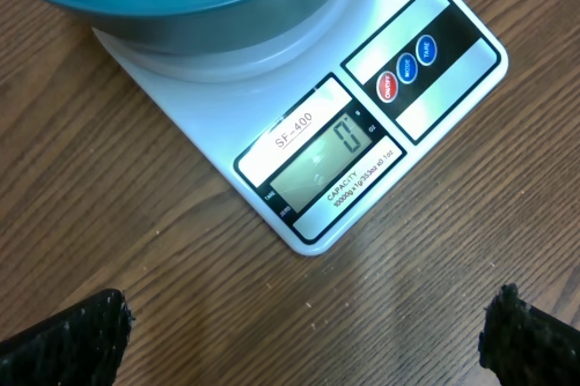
am i left of the display near <343, 141>
Answer in JSON.

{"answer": true}

Please estimate how far the display near <343, 141> lies ahead of the gripper tips along its pointing axis. In inches, please. Answer in JSON.

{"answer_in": 4.0}

Tell me how the hand must move, in its own frame, to be at the white scale near <315, 110>. In inches, please. Answer in JSON. Use signs: + is right and up and forward.

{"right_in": 0.1, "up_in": 0.8, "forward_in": 4.3}

Please report the up or down distance, in the wrist camera image, between the gripper's pointing line and the display near <343, 141>. In inches, please. Answer in JSON. Use signs: + is up.

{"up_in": 0.3}

